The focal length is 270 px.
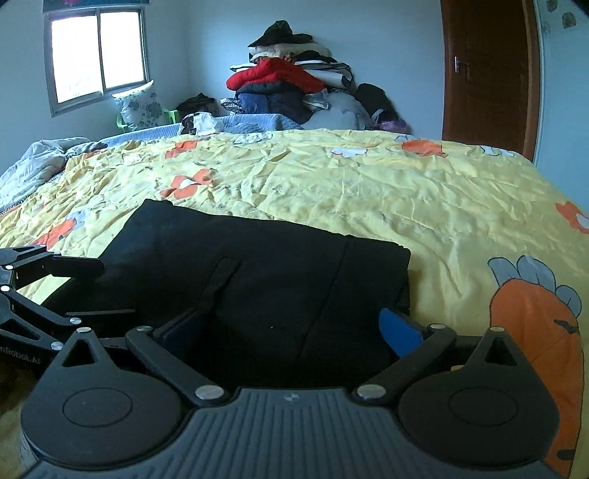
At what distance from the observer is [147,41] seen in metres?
1.92

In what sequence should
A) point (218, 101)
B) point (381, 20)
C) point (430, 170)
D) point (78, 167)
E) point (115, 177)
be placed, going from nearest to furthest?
point (430, 170)
point (115, 177)
point (78, 167)
point (381, 20)
point (218, 101)

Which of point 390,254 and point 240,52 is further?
point 240,52

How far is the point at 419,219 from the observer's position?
24.9 centimetres

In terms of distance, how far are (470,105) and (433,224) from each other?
7.176ft

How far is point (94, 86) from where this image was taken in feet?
5.35

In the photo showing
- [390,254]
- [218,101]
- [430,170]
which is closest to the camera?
[390,254]

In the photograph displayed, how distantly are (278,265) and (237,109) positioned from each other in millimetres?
1873

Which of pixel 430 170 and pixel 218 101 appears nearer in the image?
pixel 430 170

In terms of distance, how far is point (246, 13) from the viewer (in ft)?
6.29

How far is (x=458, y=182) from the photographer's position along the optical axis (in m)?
0.31

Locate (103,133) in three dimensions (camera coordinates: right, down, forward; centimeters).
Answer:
(-165.4, -99.1, 183.4)

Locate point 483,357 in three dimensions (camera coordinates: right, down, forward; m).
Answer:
(0.056, 0.032, 0.062)

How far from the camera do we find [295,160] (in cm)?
43.2

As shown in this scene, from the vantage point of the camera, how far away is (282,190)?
1.101ft

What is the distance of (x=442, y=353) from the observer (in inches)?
2.75

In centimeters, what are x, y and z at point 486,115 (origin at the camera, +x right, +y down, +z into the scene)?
(154.7, -105.6, 160.3)

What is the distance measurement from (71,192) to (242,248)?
58.8 centimetres

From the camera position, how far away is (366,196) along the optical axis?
0.30 metres

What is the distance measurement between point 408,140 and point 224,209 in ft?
1.37

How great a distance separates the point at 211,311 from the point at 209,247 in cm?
5.0

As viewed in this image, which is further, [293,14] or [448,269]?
[293,14]

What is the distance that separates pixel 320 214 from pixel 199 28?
3.16 meters
